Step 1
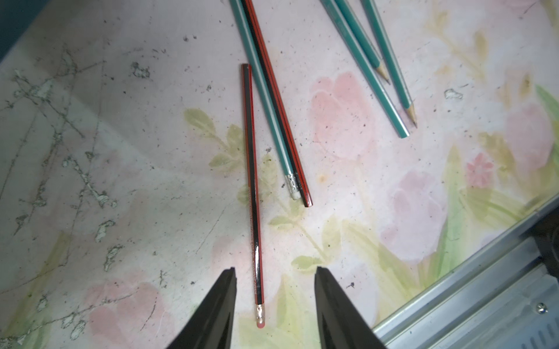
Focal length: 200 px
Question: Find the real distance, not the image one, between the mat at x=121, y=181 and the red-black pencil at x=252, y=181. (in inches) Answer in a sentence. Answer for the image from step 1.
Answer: As the crow flies, the mat at x=121, y=181 to the red-black pencil at x=252, y=181 is 3.7 inches.

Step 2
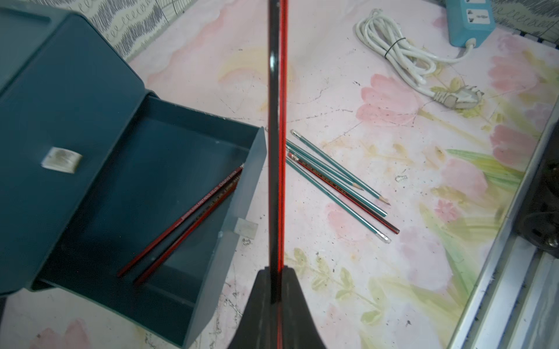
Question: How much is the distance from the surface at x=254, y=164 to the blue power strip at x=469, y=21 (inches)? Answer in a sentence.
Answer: The 3D distance between the surface at x=254, y=164 and the blue power strip at x=469, y=21 comes to 18.0 inches.

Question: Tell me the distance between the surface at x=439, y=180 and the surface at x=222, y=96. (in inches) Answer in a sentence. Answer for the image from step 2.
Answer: Measured in 3D, the distance from the surface at x=439, y=180 to the surface at x=222, y=96 is 15.4 inches.

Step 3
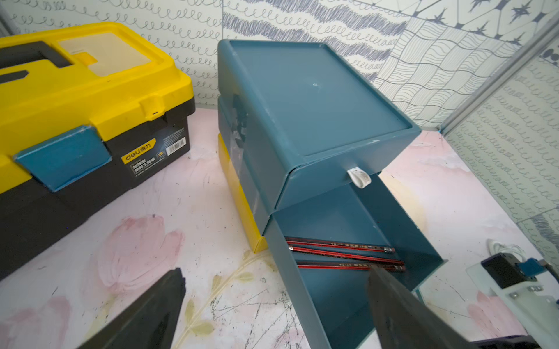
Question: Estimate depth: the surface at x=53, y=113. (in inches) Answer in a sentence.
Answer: Looking through the camera, the surface at x=53, y=113 is about 7.8 inches away.

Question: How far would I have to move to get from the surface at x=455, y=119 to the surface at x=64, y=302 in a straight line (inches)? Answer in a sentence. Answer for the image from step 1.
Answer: The surface at x=455, y=119 and the surface at x=64, y=302 sit about 13.4 inches from each other.

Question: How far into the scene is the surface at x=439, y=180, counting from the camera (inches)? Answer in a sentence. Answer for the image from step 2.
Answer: The distance from the camera to the surface at x=439, y=180 is 11.7 inches.

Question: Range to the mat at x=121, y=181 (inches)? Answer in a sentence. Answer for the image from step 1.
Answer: The mat at x=121, y=181 sits 5.6 inches from the camera.

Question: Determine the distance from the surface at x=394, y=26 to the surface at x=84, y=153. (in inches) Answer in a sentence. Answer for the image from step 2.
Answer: The surface at x=394, y=26 and the surface at x=84, y=153 sit about 18.7 inches from each other.

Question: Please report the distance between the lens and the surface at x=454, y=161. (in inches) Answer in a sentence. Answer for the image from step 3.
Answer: The surface at x=454, y=161 has a depth from the camera of 24.3 inches.

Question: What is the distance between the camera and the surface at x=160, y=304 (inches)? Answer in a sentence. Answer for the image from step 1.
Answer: In camera coordinates, the surface at x=160, y=304 has a depth of 6.0 inches.

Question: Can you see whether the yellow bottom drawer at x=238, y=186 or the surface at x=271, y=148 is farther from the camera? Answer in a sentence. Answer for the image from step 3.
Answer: Between the yellow bottom drawer at x=238, y=186 and the surface at x=271, y=148, the one lying at greater depth is the yellow bottom drawer at x=238, y=186.

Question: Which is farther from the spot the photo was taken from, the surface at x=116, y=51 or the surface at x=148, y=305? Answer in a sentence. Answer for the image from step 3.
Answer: Checking the surface at x=116, y=51 against the surface at x=148, y=305, the farther from the camera turns out to be the surface at x=116, y=51.

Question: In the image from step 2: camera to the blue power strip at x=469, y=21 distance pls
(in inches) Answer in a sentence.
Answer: The range from the camera to the blue power strip at x=469, y=21 is 13.5 inches.

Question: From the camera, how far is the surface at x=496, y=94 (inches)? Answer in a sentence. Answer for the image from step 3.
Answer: The picture puts the surface at x=496, y=94 at a depth of 24.1 inches.

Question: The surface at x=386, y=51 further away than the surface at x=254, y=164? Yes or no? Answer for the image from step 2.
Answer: Yes

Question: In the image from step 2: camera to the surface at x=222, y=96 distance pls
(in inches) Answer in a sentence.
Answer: From where the picture was taken, the surface at x=222, y=96 is about 15.0 inches away.

